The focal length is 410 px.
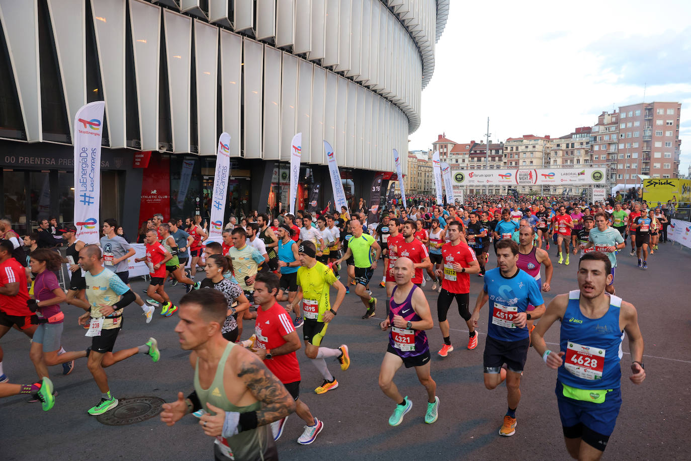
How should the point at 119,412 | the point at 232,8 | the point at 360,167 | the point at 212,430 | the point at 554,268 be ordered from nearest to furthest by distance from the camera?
1. the point at 212,430
2. the point at 119,412
3. the point at 554,268
4. the point at 232,8
5. the point at 360,167

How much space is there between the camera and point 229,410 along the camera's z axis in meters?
2.34

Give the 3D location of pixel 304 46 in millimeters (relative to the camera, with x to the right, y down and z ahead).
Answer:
(-2501, -11079, 25000)

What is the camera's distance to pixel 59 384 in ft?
18.3

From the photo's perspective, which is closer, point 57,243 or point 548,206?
point 57,243

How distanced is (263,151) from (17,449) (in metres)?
21.3

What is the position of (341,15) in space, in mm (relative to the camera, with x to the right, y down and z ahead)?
(-256, -14578, 28125)

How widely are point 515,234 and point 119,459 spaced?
390 inches

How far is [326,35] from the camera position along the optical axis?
1070 inches

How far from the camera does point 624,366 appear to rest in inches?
238

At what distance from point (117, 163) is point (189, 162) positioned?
4588mm

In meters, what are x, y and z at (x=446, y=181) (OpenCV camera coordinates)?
(6.17, -2.97, 25.38)

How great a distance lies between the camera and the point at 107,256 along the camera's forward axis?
26.6 ft

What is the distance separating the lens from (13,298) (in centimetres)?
529

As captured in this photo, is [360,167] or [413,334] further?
[360,167]

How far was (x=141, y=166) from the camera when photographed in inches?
744

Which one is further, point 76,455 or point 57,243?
point 57,243

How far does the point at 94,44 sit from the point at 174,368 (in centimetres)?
1620

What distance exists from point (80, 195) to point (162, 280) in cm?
237

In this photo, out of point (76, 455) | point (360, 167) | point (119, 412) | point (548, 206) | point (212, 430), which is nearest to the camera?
point (212, 430)

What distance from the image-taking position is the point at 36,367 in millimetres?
4965

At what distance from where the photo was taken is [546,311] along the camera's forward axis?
3.50 m

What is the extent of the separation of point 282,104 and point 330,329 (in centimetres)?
1988
